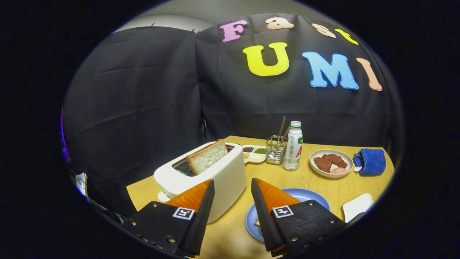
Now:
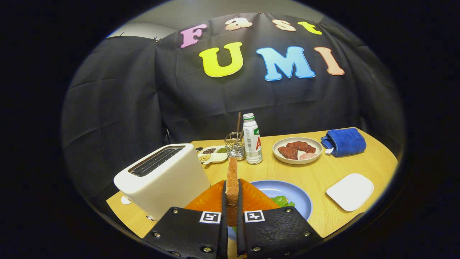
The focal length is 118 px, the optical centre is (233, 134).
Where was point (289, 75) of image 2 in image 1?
[334, 83]
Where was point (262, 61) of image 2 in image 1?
[308, 65]
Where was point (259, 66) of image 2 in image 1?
[305, 70]
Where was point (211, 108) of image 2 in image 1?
[254, 106]
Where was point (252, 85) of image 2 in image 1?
[297, 89]
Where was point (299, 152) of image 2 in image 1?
[332, 166]
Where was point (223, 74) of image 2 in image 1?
[268, 73]
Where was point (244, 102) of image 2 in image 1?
[287, 106]
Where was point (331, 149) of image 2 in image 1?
[360, 167]
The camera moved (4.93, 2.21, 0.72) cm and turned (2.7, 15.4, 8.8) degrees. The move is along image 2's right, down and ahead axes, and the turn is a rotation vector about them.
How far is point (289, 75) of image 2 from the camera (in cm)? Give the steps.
Match in image 1: (334, 83)
Lens distortion: too large to triangulate
Depth: about 60.0 cm
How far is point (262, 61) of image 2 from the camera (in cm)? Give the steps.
Match in image 1: (308, 65)
Lens distortion: too large to triangulate
Depth: about 61.3 cm
